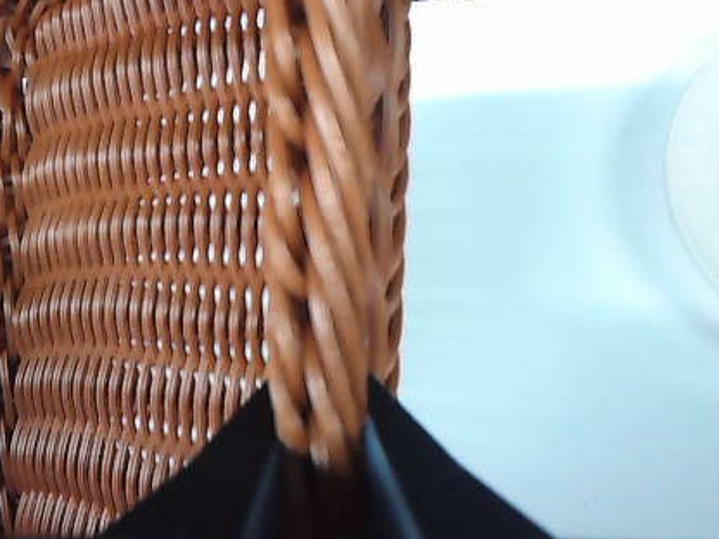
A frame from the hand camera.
Question: what's the gap in depth from point x=121, y=420 to point x=590, y=158
Give it in mm. Answer in a sentence.
Answer: Depth difference is 196 mm.

Question: what's the gap in depth from point x=239, y=163 to point x=659, y=216
Give it in mm. Answer in a sentence.
Answer: Depth difference is 186 mm.

Question: what's the gap in depth from point x=517, y=408 to point x=467, y=78
Give it in mm. Answer in a sentence.
Answer: Depth difference is 95 mm.

Question: In the actual world, point x=590, y=158 is how far from point x=121, y=420 (mm)? Tell me briefly.
Answer: About 285 mm, straight-line.

Question: Find the distance between point x=305, y=303 and the camera. Give it in mm. Tell me briefly.
Answer: 107 mm, roughly.

Question: If you measured straight from point x=305, y=303 to point x=659, y=216 with a ruler, what would you get (mm)? Answer in a sentence.
Answer: My estimate is 313 mm.

